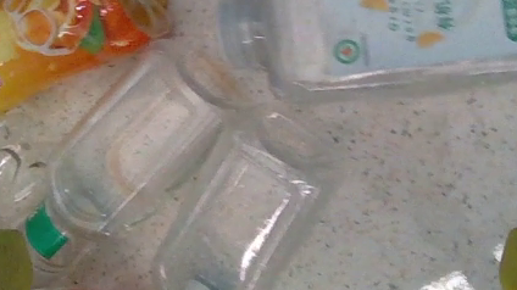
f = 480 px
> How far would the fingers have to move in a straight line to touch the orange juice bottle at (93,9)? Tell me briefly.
17.7cm.
